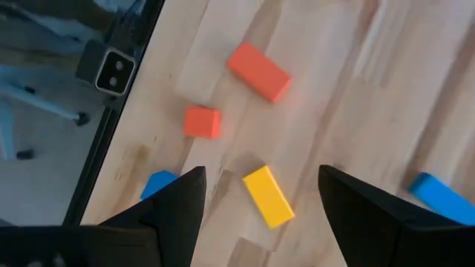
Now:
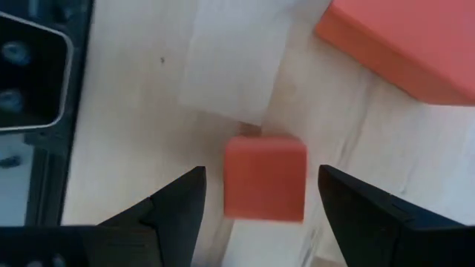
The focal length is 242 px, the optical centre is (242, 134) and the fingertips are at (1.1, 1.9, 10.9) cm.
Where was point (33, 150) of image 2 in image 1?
[105, 108]
